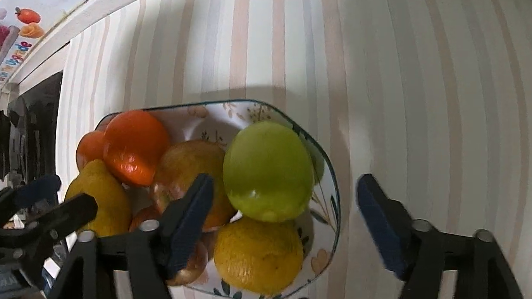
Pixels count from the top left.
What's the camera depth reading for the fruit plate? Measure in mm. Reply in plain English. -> Estimated at 178 millimetres.
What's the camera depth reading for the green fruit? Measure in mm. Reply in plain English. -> Estimated at 119 millimetres.
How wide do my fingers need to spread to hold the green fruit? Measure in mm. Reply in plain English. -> Looks like 50 millimetres.
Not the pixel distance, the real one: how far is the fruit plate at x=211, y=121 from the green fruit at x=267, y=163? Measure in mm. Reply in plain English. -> They're about 78 millimetres apart.
